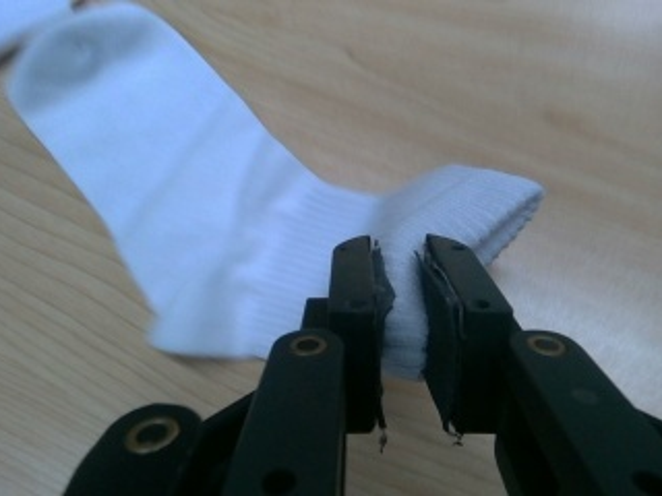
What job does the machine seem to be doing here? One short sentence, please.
The gripper seems to be grasping a sock by its cuff.

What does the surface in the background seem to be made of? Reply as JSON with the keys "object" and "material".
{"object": "surface", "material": "wood or wood-look laminate"}

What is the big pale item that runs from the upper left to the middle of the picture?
A white sock

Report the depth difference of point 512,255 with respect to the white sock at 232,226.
-2.5 cm

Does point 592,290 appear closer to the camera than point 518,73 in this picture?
yes

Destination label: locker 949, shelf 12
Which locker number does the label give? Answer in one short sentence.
The label gives locker 949.

